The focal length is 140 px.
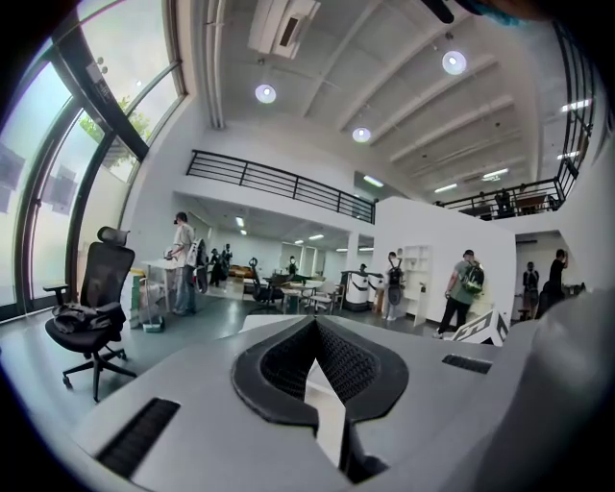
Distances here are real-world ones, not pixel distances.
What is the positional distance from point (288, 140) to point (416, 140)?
4.698 m

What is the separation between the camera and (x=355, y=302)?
3.419 metres

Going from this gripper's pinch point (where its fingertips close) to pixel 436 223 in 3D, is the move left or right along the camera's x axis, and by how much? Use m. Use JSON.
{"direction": "right", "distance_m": 3.103}

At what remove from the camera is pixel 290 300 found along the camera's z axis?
314.4 centimetres

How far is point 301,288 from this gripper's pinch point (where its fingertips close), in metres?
3.556

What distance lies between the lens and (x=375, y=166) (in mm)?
5149

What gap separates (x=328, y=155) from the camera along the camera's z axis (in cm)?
447.7

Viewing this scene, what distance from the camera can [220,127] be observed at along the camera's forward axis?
10.343 ft

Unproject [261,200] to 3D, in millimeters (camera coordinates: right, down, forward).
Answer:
(-1218, -1137, 3458)

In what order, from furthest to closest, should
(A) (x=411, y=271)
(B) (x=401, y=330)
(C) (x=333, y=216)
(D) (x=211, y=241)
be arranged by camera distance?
(D) (x=211, y=241) → (C) (x=333, y=216) → (A) (x=411, y=271) → (B) (x=401, y=330)

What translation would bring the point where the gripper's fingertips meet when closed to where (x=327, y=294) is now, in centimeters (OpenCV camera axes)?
(37.5, 106.1, 306.0)

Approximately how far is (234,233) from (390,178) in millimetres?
7414

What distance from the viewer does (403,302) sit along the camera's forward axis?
3.164 meters

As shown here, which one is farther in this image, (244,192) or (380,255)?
(380,255)

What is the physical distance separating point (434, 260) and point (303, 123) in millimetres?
5742

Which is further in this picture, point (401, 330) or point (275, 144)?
point (275, 144)

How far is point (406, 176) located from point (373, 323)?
686.8 cm

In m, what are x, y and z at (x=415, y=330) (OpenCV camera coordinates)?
(2.215, 1.787, 2.398)

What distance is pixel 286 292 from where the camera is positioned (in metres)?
2.764

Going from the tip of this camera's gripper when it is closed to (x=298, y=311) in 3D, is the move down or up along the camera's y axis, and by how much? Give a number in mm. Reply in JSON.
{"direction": "down", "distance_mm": 1358}

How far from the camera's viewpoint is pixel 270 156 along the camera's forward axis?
375.3 cm

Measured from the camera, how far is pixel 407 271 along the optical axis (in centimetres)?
334.8

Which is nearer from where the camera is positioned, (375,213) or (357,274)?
(357,274)

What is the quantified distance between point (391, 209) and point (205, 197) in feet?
17.326

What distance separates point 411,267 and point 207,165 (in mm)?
5983

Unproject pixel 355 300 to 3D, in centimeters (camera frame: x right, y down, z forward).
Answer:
(112.5, 138.4, 343.2)

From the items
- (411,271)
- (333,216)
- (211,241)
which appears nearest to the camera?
(411,271)
